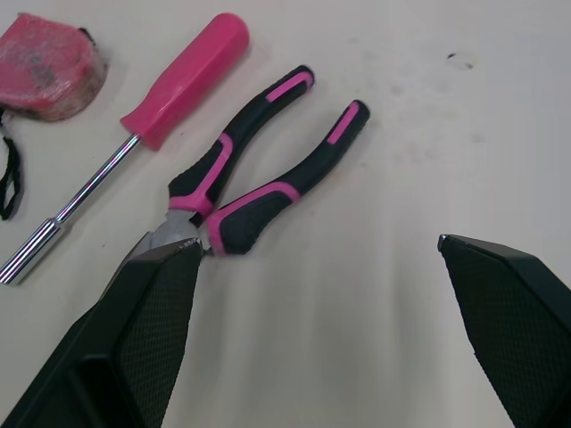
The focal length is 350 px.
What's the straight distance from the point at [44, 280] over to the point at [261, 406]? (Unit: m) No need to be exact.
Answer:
Estimated: 0.12 m.
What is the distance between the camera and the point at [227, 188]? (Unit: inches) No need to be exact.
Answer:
Roughly 7 in from the viewpoint.
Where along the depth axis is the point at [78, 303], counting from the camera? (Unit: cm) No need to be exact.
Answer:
The depth is 16 cm.
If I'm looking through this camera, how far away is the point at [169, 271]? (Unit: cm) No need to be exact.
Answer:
Approximately 8 cm.
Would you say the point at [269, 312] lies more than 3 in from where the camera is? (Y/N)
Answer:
Y
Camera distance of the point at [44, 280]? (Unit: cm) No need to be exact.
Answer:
16 cm, roughly.
